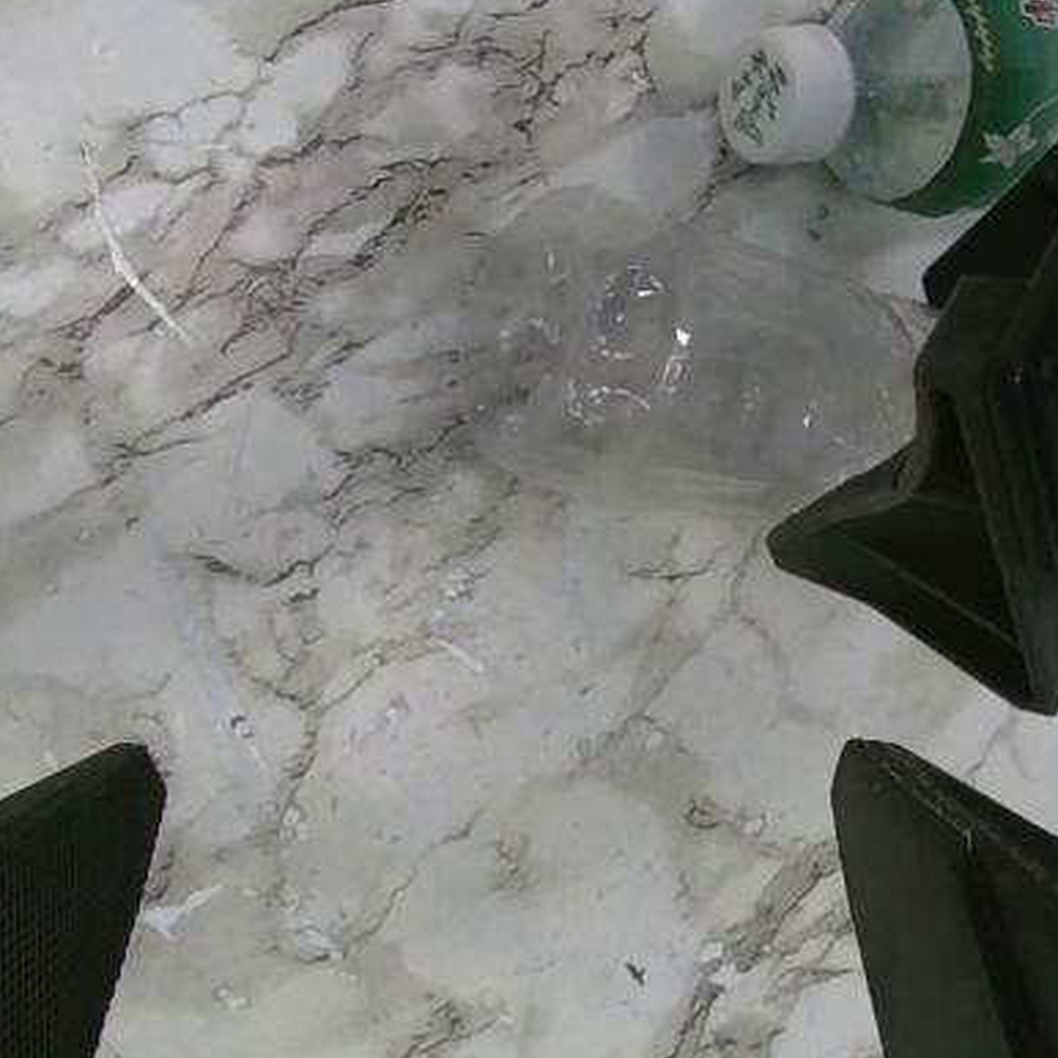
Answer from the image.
**Question:** Is more or less of the white cap near 785,97 found on the photo's left half than on its right half?
**Answer:** less

**Question:** In which direction, right or left, would the white cap near 785,97 travel across the frame if it were taken away from the middle?
**Answer:** right

